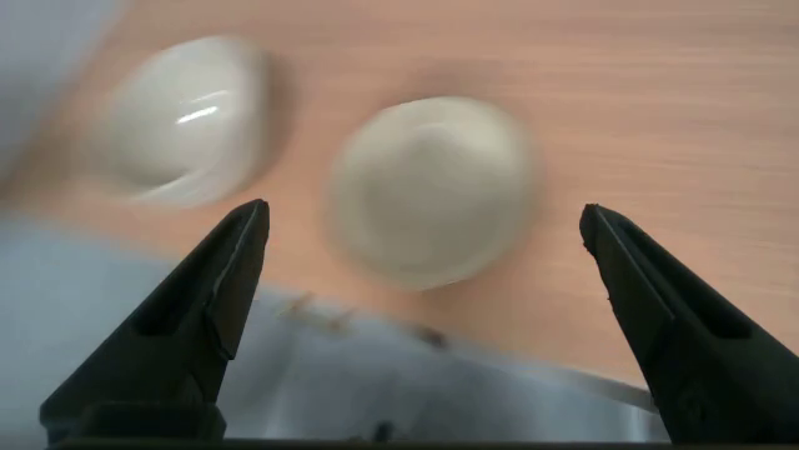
Question: I'm about to grab the small bowl located at 179,135. How wide is it? [centimeters] Leave out the unit.
Answer: 14.7

Question: camera to the small bowl located at 179,135 distance pls
[centimeters] Leave out the unit.
Answer: 38.6

